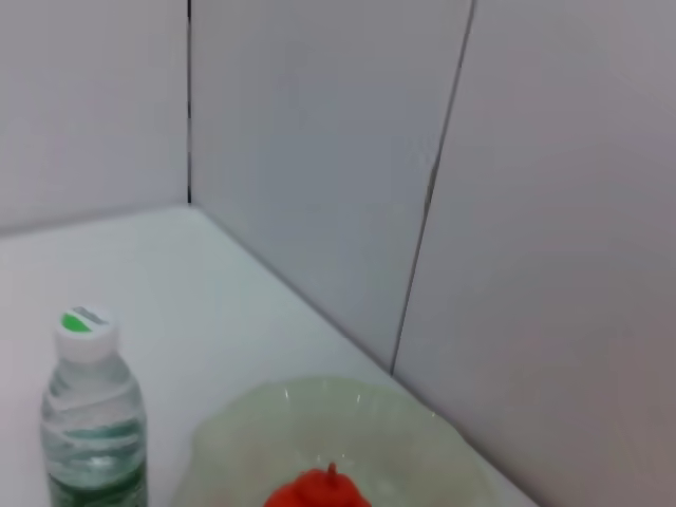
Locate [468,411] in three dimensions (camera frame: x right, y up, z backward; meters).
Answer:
(0.104, -0.132, -0.543)

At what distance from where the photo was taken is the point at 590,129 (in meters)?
0.390

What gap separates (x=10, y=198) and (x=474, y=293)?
53.1cm

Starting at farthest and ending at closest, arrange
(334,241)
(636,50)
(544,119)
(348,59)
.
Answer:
(334,241) > (348,59) > (544,119) > (636,50)

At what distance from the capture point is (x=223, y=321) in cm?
63.8

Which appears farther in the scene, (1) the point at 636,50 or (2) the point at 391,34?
(2) the point at 391,34

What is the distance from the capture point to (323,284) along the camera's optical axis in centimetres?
66.0

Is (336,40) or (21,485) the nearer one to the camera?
(21,485)

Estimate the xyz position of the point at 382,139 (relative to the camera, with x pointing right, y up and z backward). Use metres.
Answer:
(0.032, 0.098, -0.542)

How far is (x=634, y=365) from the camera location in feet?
1.375

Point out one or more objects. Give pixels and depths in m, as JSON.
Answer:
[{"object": "plate", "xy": [349, 424], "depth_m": 0.499}, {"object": "bottle", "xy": [93, 424], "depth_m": 0.355}]

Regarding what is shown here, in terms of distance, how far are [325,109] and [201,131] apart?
252 mm

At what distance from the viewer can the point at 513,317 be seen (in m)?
0.483

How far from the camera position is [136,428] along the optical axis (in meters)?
0.375

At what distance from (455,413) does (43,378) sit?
35.0cm

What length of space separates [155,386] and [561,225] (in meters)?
0.356

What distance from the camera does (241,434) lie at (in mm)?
461

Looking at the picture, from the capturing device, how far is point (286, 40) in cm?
61.2
